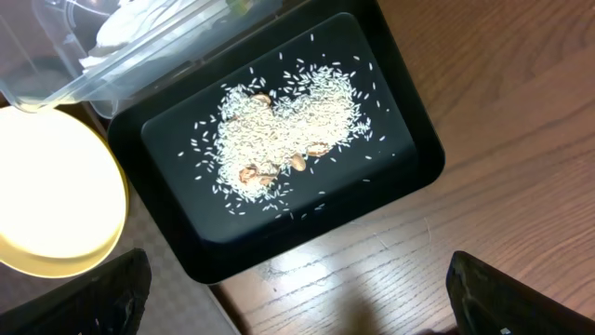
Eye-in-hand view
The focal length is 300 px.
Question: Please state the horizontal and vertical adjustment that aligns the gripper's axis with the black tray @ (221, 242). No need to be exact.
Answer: 8 centimetres to the left, 14 centimetres down

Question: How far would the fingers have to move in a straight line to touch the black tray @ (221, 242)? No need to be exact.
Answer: 26 centimetres

